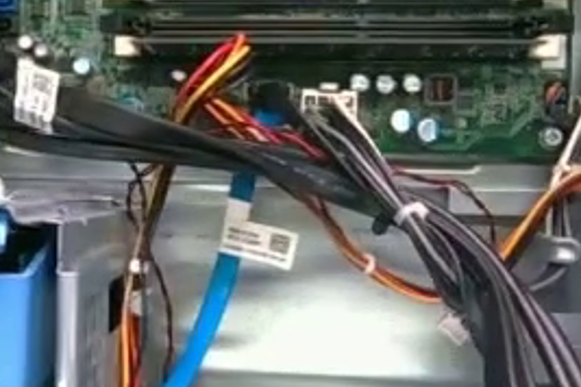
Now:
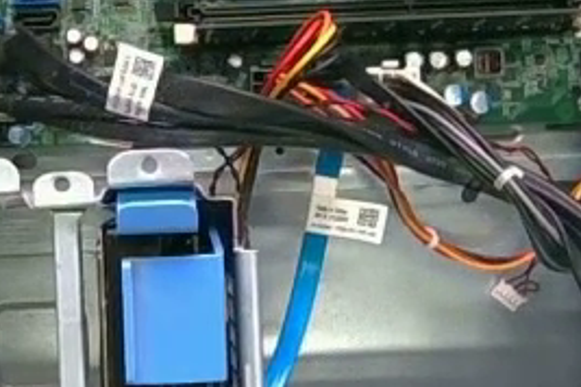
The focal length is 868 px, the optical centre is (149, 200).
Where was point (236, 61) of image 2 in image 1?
[179, 75]
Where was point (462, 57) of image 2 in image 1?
[410, 83]
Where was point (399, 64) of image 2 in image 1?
[338, 87]
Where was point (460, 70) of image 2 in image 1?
[410, 96]
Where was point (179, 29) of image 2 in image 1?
[120, 41]
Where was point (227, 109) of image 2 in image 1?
[124, 128]
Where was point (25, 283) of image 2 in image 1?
out of view
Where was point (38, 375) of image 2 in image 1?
out of view
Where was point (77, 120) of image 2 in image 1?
out of view
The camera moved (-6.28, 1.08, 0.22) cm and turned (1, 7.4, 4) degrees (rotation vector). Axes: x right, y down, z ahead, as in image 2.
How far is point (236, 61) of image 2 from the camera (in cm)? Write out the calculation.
Same point in image 1: (179, 75)
Lens distortion: small
With the camera's turn undone = (179, 75) rotated by (-1, -7.4, -4) degrees = (58, 92)
Disparity in x = 58 - 236 = -178 px
Pixels from centre = 58 - 149 = -91 px
Depth = (focal length · move right - pixels from centre · move ahead) / disparity = (868 · (-6.28) - (-91) · 0.22) / (-178) = (-5451.04 - (-20.02)) / (-178) = -5431.02 / (-178) = 30.5 cm
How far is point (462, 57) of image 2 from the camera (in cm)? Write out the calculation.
Same point in image 1: (410, 83)
Lens distortion: small
With the camera's turn undone = (410, 83) rotated by (-1, -7.4, -4) degrees = (283, 88)
Disparity in x = 283 - 462 = -179 px
Pixels from centre = 283 - 149 = 134 px
Depth = (focal length · move right - pixels from centre · move ahead) / disparity = (868 · (-6.28) - 134 · 0.22) / (-179) = (-5451.04 - 29.48) / (-179) = -5480.52 / (-179) = 30.6 cm
